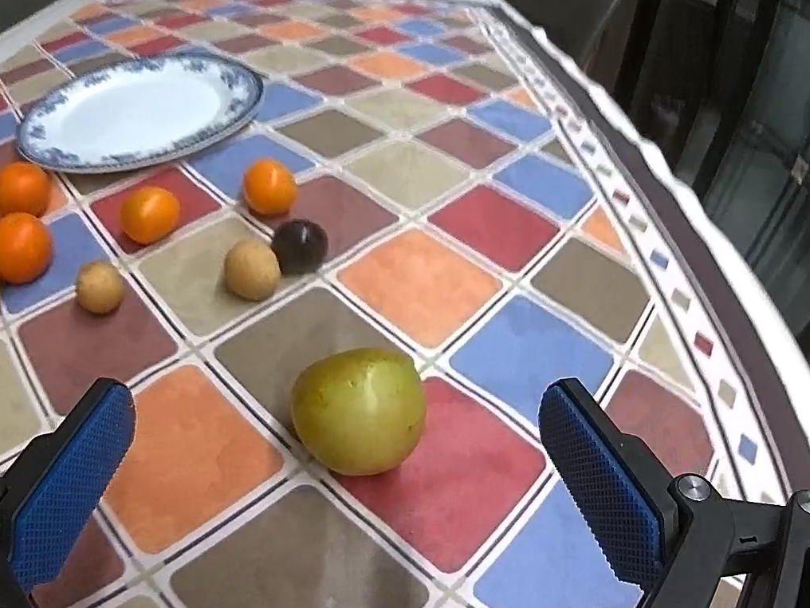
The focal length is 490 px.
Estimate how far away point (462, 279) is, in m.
0.261
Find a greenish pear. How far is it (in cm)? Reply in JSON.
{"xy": [359, 410], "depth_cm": 15.4}
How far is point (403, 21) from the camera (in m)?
0.644
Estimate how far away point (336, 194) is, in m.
0.313
